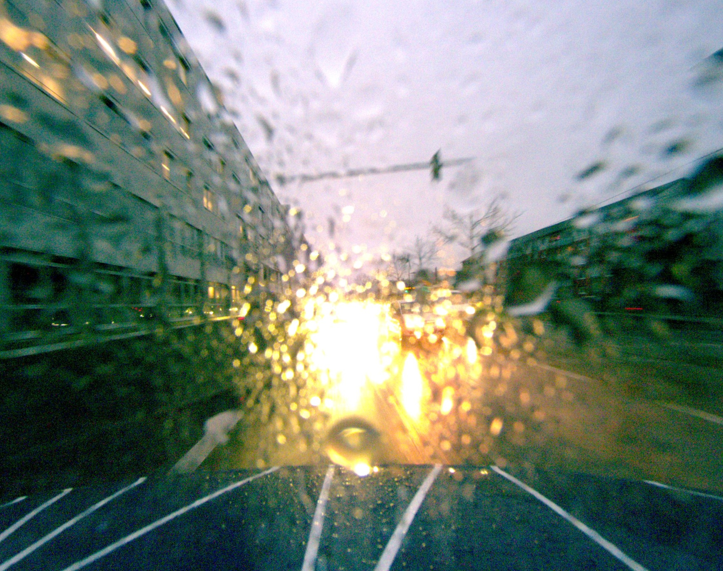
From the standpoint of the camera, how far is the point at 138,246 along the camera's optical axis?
14428 millimetres

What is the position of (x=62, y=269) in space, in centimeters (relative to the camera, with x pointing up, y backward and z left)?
(57, -1033, 1066)

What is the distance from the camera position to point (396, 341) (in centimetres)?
1322

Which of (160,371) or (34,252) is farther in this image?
(34,252)

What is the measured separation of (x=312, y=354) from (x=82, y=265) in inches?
362

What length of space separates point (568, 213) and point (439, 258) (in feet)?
75.8

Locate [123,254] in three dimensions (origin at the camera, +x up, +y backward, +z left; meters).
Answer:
(1.37, -13.34, 10.71)

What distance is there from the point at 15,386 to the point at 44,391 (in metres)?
1.15

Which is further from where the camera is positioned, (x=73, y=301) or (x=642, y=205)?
(x=642, y=205)

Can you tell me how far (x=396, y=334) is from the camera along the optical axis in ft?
42.9

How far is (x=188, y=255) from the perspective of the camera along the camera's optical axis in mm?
22926

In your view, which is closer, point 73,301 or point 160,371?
point 160,371

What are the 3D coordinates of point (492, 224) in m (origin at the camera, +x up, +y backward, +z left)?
(3.68, -20.54, -7.87)

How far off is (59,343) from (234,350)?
5.65 meters

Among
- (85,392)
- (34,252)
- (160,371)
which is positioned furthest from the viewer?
(34,252)

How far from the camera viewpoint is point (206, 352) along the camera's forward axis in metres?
10.4

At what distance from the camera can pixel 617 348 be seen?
33.4ft

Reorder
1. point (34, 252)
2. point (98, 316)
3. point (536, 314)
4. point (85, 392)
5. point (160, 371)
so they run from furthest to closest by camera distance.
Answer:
point (536, 314) → point (98, 316) → point (34, 252) → point (160, 371) → point (85, 392)

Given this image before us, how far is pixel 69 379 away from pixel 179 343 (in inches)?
228

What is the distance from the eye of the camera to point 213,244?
24459mm

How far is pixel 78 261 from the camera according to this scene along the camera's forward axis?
10.7 metres

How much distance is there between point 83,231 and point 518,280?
84.7m

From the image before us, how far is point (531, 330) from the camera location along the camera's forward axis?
48.2ft
